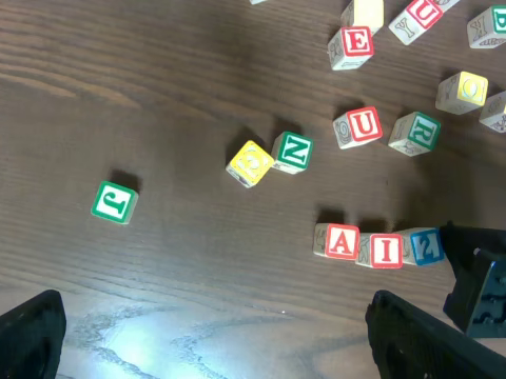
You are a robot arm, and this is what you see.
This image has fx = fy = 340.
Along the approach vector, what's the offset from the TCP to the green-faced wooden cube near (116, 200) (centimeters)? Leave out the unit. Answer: 19
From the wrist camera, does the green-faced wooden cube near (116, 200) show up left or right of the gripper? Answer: left
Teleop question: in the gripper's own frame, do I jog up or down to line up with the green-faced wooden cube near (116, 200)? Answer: down
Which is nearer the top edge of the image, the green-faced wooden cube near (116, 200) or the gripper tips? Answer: the green-faced wooden cube near (116, 200)
